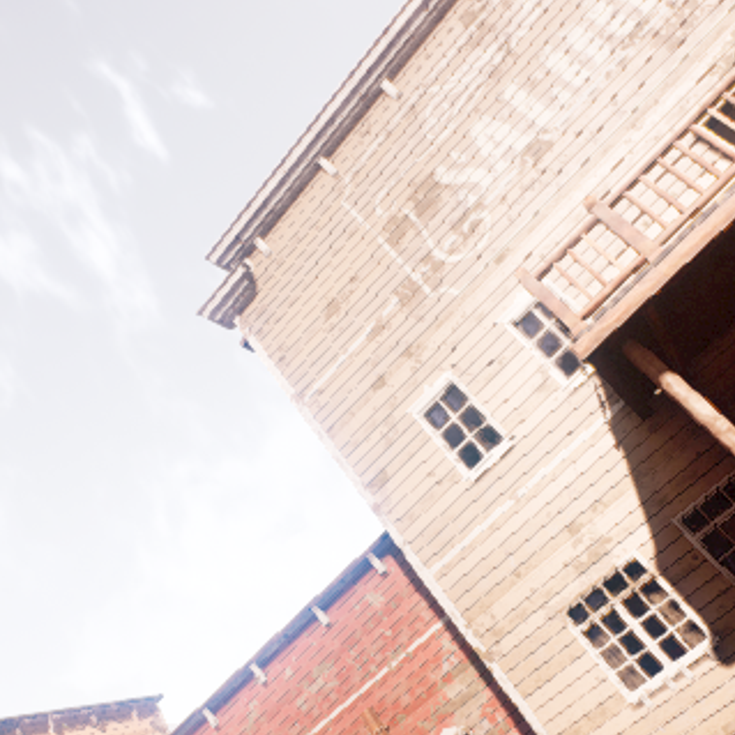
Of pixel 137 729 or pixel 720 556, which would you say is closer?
pixel 720 556

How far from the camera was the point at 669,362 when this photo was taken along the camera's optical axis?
10034 mm

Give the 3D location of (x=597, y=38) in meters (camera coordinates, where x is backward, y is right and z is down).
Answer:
(-12.57, 3.47, -4.90)

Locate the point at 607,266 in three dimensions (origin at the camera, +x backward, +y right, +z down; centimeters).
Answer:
(-1143, 346, -138)

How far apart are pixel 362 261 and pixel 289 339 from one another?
197cm

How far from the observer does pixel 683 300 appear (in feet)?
28.8

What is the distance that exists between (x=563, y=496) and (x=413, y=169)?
635 cm

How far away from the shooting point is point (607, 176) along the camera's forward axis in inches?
466

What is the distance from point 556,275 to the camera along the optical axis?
11.8m

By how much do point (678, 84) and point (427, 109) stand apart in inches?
160

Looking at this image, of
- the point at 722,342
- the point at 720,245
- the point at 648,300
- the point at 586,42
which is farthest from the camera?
the point at 586,42

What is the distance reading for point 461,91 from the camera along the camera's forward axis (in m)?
13.6

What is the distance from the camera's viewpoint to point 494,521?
11.1 metres

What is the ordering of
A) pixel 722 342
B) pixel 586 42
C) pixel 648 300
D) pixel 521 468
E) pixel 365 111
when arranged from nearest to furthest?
pixel 648 300 → pixel 722 342 → pixel 521 468 → pixel 586 42 → pixel 365 111

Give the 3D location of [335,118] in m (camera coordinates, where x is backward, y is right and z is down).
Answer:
(-14.60, -0.66, -4.47)

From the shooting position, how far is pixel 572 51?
12.7 m

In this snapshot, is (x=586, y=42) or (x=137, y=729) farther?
(x=137, y=729)

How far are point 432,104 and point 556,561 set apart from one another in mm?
8128

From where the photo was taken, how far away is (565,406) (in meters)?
11.1

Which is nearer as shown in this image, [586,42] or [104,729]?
[586,42]

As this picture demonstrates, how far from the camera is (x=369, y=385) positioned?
12.9 m

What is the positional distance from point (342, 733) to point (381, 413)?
710 centimetres

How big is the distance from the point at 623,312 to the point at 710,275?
163 centimetres
